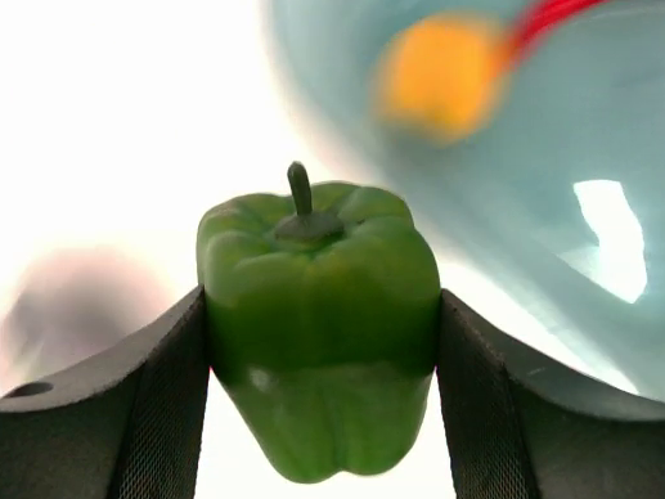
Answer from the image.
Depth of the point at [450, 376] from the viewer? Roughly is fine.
12 centimeters
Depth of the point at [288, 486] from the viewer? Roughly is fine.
38 centimeters
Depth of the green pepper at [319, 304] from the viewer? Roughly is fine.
11 centimeters
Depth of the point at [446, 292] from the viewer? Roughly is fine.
14 centimeters
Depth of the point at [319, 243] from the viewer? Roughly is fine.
13 centimeters
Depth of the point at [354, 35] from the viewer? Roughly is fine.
31 centimeters
